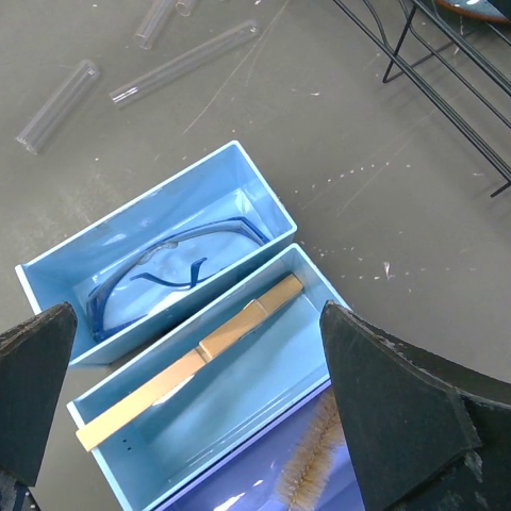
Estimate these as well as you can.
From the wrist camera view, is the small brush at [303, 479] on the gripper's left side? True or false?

False

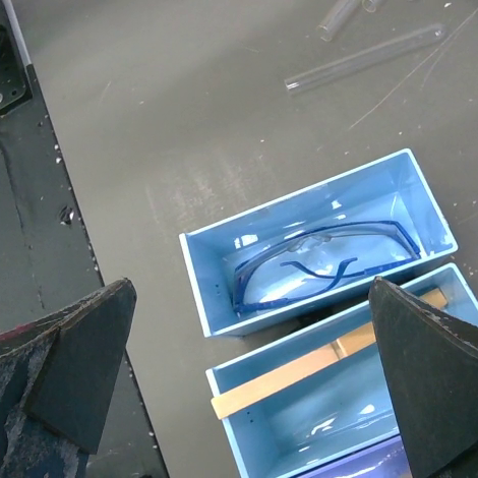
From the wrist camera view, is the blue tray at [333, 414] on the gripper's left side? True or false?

False

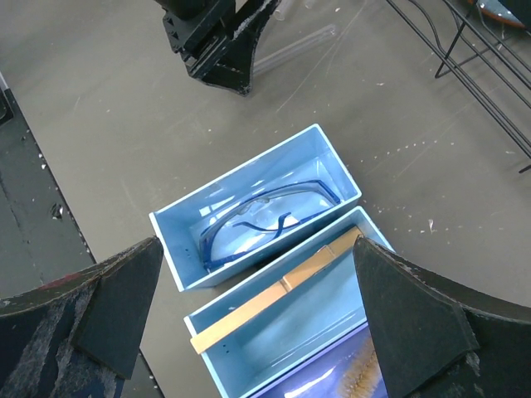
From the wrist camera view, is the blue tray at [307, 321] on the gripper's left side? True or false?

False

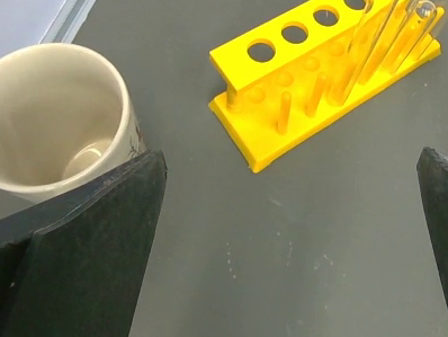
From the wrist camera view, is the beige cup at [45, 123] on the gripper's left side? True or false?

True

